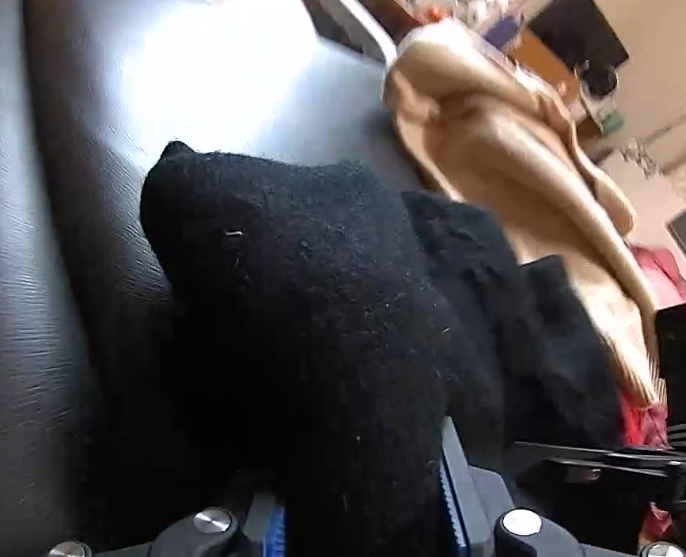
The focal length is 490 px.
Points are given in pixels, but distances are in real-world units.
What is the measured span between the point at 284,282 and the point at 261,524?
0.171ft

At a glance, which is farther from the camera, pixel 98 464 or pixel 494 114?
pixel 494 114

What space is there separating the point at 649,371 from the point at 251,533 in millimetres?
432

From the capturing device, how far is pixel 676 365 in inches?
7.91

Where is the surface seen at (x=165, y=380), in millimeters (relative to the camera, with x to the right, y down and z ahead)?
(-63, 36, 162)

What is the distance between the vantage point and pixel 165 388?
0.526 ft

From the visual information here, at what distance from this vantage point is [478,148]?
0.46 metres

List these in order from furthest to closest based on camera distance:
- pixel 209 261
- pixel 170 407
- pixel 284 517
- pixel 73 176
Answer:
pixel 73 176, pixel 170 407, pixel 209 261, pixel 284 517

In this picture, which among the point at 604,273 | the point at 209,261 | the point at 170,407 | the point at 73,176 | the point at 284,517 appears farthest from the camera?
the point at 604,273

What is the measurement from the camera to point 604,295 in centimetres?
40.6

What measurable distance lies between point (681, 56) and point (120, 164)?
10.953 ft

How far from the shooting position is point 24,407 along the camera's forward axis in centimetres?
12.4

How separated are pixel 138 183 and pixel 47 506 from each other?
0.495ft

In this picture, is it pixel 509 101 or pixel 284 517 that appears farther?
pixel 509 101

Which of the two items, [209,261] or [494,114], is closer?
[209,261]

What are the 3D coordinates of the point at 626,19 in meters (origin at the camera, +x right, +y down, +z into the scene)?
(1.716, -1.626, 2.311)

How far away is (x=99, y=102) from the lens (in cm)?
22.7

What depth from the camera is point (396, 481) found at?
92mm

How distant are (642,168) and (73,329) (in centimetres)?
314.1

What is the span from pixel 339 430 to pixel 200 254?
0.06 metres

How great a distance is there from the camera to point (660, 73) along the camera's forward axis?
7.864ft

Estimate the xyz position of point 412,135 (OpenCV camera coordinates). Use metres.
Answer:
(0.070, -0.147, 0.481)

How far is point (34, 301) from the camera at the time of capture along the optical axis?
0.481 ft
